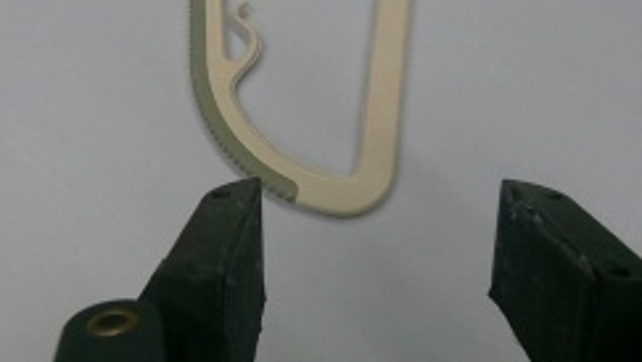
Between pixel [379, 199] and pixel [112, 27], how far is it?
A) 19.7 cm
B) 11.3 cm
B)
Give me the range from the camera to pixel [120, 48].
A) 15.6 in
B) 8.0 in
B)
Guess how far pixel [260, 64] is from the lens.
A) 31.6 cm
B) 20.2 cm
B)
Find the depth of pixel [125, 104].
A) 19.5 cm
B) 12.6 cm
A)
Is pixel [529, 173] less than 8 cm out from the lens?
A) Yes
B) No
B)
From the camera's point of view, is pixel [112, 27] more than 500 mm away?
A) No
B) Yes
A)
